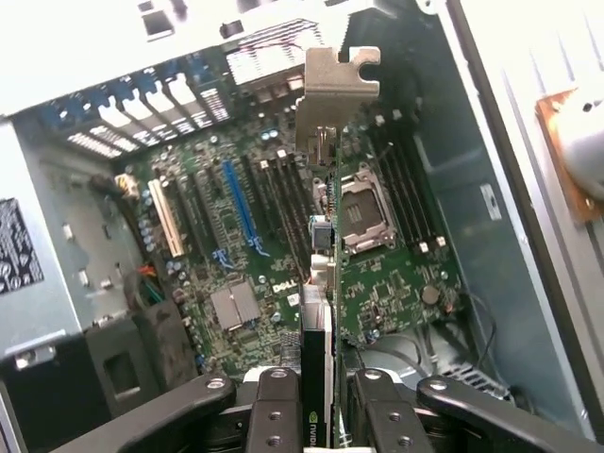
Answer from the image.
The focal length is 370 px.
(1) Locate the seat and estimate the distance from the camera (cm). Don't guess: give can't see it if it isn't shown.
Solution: can't see it
